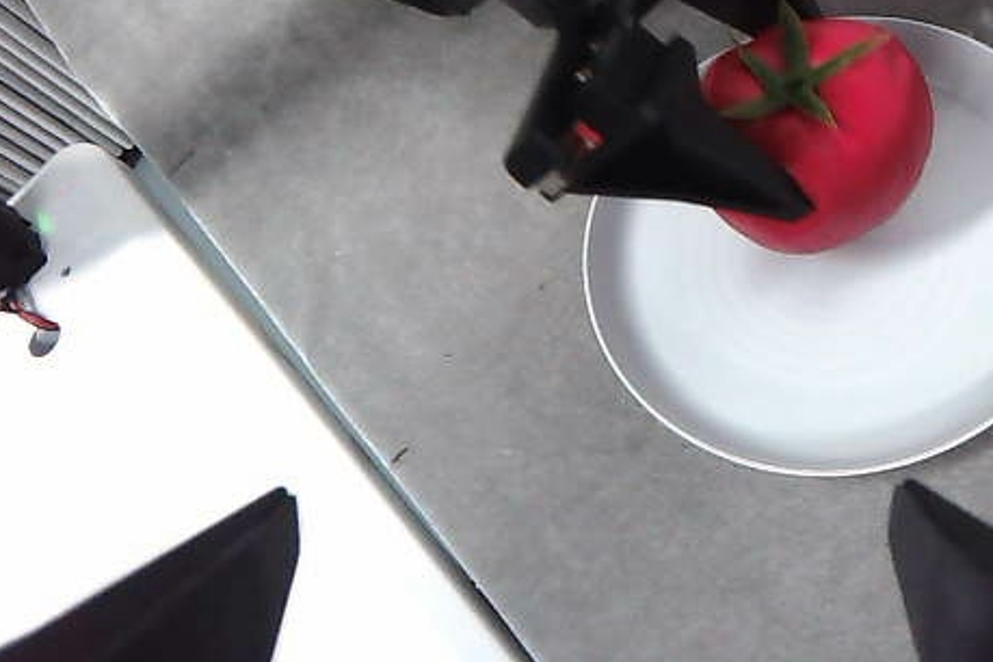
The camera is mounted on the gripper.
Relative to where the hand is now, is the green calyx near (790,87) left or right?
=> right
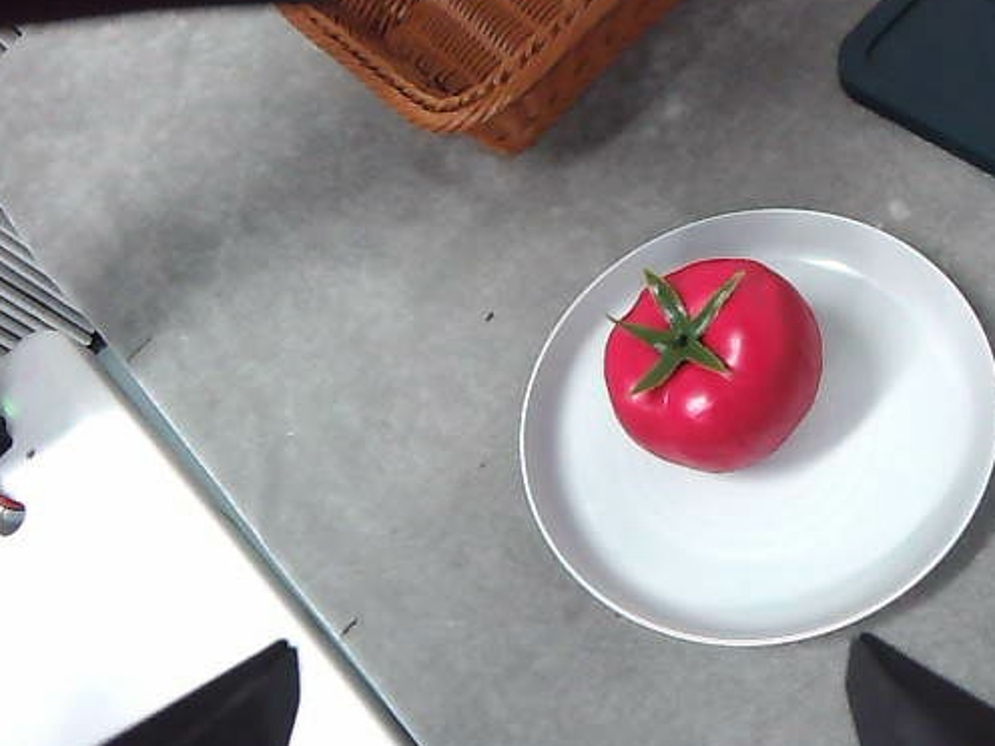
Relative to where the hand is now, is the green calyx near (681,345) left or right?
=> right
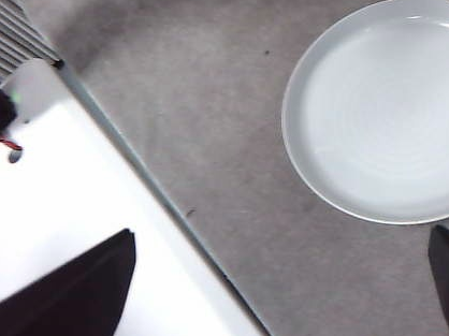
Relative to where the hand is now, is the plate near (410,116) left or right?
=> right
